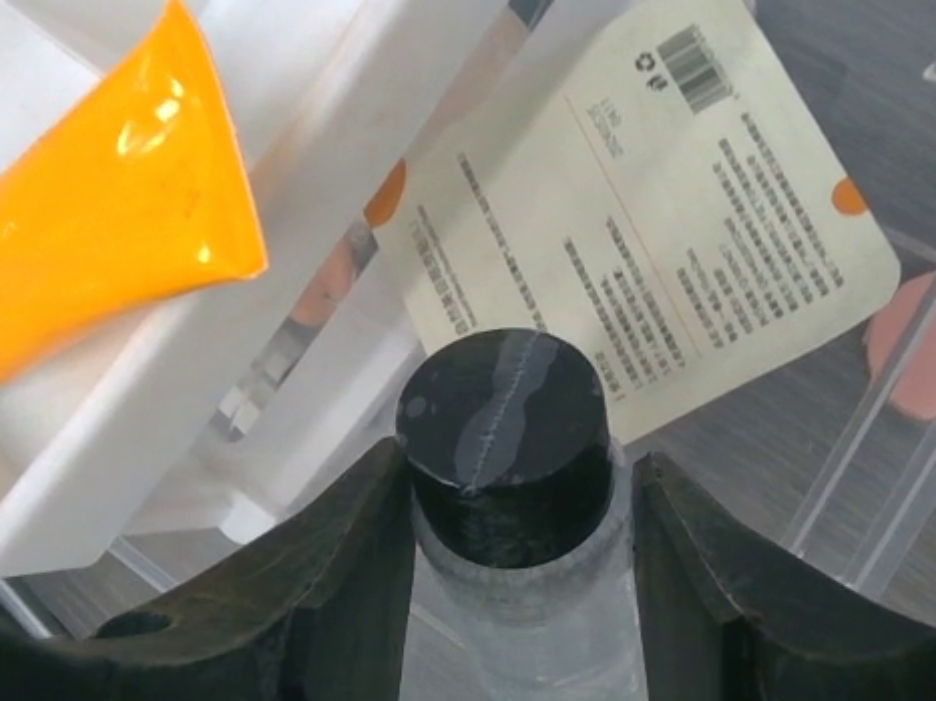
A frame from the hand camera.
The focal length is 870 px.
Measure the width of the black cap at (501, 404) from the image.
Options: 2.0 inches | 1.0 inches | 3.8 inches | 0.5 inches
1.0 inches

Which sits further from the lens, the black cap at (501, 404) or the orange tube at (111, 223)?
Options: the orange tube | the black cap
the orange tube

